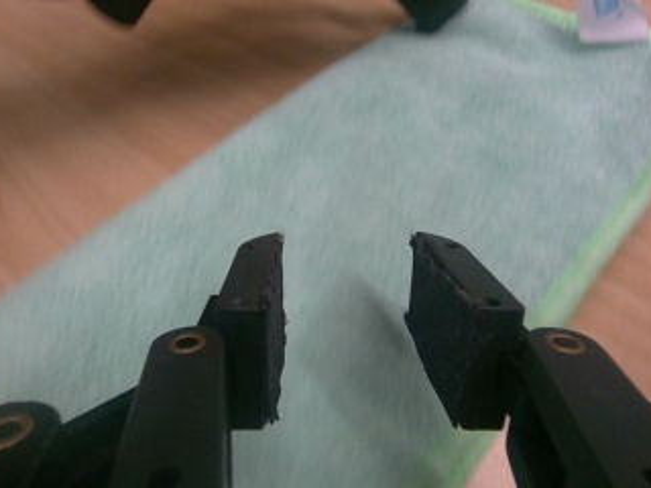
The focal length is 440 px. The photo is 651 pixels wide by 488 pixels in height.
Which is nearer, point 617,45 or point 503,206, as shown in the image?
point 503,206

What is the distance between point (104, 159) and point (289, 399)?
12.5 centimetres

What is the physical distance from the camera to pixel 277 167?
6.63 inches

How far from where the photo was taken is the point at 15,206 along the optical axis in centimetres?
16.5

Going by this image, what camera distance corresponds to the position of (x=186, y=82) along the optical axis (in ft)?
0.663

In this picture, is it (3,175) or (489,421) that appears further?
(3,175)

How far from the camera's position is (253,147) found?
17.5 centimetres

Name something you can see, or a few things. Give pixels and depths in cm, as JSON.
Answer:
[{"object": "white label", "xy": [611, 21], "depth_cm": 20.8}]

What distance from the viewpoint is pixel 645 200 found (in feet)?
0.497

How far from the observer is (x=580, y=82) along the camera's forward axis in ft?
0.612

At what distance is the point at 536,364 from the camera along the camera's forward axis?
66 millimetres

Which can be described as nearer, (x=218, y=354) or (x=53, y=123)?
(x=218, y=354)

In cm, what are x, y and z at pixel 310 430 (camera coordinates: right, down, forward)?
(-0.4, 4.9, 11.6)

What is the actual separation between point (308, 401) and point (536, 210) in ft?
0.323

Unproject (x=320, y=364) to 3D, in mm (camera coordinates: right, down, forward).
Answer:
(-2, 34, 125)

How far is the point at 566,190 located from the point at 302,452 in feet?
0.403

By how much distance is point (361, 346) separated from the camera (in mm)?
128

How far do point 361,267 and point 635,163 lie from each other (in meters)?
0.107
